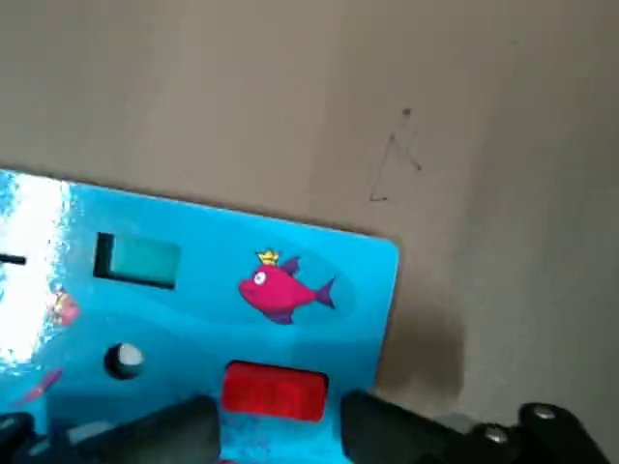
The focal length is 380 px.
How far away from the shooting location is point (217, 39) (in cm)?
12.3

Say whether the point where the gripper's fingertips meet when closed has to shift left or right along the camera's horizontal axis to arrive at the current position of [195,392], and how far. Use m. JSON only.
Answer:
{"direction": "left", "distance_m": 0.027}

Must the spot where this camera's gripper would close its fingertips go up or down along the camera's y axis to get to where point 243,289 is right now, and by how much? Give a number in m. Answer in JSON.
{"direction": "up", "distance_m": 0.036}

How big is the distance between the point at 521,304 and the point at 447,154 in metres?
0.062

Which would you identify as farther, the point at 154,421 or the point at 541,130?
the point at 541,130

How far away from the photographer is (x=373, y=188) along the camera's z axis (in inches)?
5.12

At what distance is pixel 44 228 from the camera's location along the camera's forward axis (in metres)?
0.122

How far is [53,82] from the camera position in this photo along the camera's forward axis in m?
0.122

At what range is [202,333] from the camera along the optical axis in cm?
12.9

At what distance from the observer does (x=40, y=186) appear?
12.1 centimetres

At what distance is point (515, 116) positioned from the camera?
0.427 feet

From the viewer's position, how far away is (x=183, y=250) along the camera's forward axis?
0.125 metres

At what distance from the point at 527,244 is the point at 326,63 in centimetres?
9.6

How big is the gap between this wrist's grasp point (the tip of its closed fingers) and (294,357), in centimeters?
2.8

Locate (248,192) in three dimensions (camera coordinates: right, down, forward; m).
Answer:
(-0.021, -0.014, 0.128)

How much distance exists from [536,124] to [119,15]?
146 millimetres

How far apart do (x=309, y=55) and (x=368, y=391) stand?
0.109 meters

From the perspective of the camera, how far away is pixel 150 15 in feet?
0.397

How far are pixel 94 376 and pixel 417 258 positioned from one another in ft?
0.393

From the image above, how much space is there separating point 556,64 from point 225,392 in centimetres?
16.0

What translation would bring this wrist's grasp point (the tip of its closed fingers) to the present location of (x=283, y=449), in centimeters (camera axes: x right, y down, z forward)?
(-0.1, 2.2, -2.3)

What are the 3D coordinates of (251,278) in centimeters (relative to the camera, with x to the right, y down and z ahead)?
(-2.0, 1.5, 12.8)

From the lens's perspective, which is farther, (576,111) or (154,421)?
(576,111)

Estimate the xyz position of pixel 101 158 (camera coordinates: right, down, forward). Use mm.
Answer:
(-70, -25, 124)
